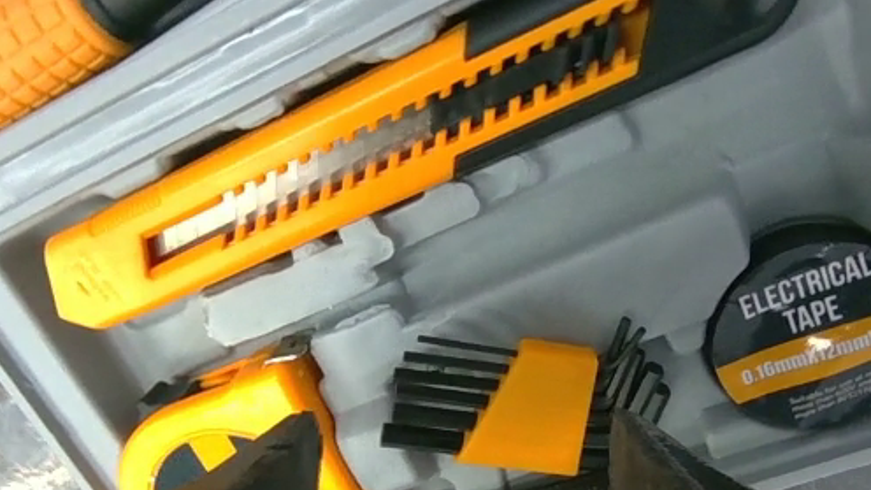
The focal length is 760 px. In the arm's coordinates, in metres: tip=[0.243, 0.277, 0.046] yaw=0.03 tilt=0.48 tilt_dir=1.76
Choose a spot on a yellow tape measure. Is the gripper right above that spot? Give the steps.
Yellow tape measure: pixel (253, 390)
Where the gripper would land: (471, 393)
Offset right in the image ~ -0.048 m
Offset up in the image ~ -0.001 m
Image right, in the arm's axes = (cos(yaw), sin(yaw)) = (cos(0.03), sin(0.03)) = (1.000, 0.030)
Image up, in the arm's axes = (-sin(yaw), cos(yaw)) = (-0.030, 1.000)
Move = offset right * image right + offset up * image up = -0.048 * (1.000, 0.030) + (-0.001) * (-0.030, 1.000) = (-0.048, -0.002) m
New position = tip + move = (0.243, 0.277) + (-0.048, -0.002) = (0.195, 0.275) m
Distance to move = sqrt((-0.048)**2 + (-0.002)**2) = 0.048 m
Lined up (within 0.02 m)? 0.048 >= 0.02, so no
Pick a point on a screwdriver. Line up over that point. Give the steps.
Screwdriver: pixel (43, 34)
Where the gripper would land: (471, 393)
Offset right in the image ~ -0.078 m
Offset up in the image ~ 0.072 m
Image right, in the arm's axes = (cos(yaw), sin(yaw)) = (cos(0.03), sin(0.03)) = (1.000, 0.030)
Image up, in the arm's axes = (-sin(yaw), cos(yaw)) = (-0.030, 1.000)
Move = offset right * image right + offset up * image up = -0.078 * (1.000, 0.030) + 0.072 * (-0.030, 1.000) = (-0.080, 0.070) m
New position = tip + move = (0.243, 0.277) + (-0.080, 0.070) = (0.163, 0.347) m
Distance to move = sqrt((-0.080)**2 + 0.070**2) = 0.106 m
Already lined up (within 0.02 m)? 0.106 >= 0.02, so no
